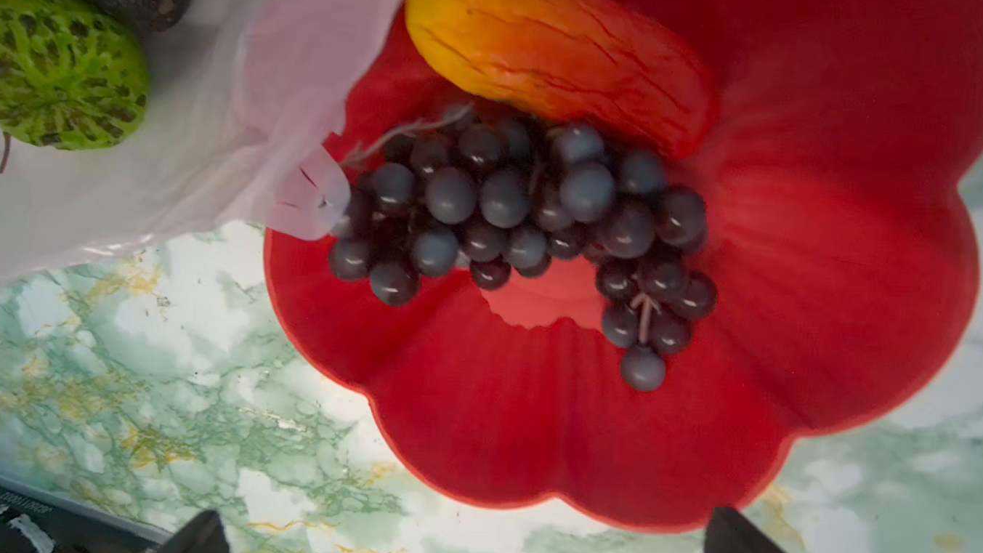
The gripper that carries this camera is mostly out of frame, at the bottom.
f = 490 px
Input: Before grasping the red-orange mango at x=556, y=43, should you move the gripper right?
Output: yep
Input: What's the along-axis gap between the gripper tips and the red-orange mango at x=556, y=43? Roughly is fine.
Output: 12 centimeters
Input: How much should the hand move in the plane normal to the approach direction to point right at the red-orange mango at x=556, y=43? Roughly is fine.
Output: right 3 centimeters / up 8 centimeters
